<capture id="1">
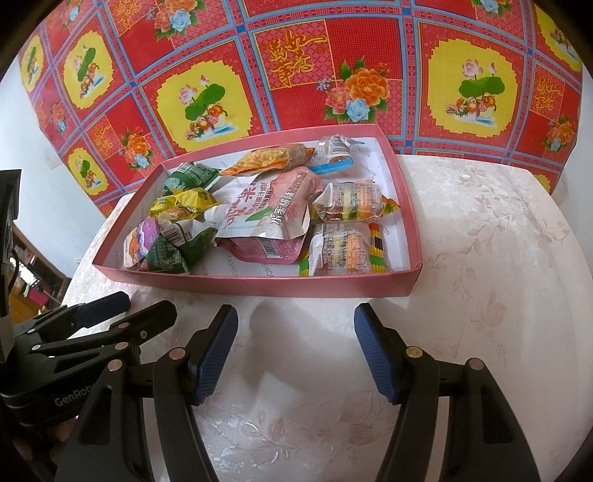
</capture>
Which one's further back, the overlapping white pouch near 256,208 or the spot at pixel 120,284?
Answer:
spot at pixel 120,284
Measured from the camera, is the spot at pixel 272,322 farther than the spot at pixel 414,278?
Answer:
yes
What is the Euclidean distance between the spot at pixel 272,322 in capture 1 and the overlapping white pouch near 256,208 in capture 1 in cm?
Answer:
7.5
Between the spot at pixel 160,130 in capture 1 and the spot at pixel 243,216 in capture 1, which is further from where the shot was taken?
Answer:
spot at pixel 160,130 in capture 1
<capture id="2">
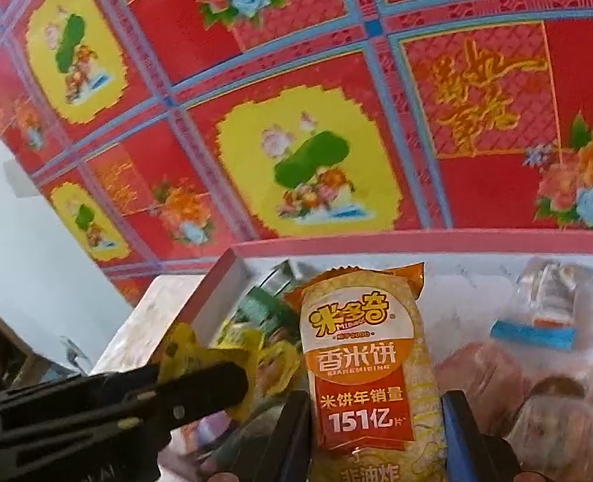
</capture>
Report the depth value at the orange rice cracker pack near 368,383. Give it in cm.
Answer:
10.9
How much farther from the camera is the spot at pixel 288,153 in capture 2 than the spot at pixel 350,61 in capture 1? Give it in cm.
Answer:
10.3
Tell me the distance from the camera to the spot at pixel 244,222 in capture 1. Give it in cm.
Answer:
13.9
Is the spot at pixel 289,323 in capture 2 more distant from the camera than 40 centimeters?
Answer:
no
